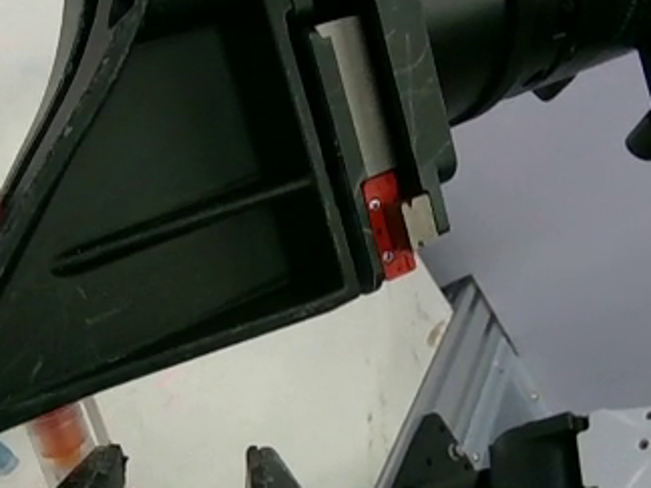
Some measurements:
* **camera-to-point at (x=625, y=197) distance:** 70.8 cm
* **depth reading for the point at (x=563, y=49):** 19.0 cm
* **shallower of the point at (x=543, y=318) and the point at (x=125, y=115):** The point at (x=125, y=115)
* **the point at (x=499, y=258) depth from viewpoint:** 77.1 cm
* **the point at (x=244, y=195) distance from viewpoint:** 14.6 cm
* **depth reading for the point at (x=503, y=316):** 79.7 cm
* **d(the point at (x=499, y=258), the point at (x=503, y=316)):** 6.4 cm
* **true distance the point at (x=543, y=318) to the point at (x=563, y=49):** 62.5 cm
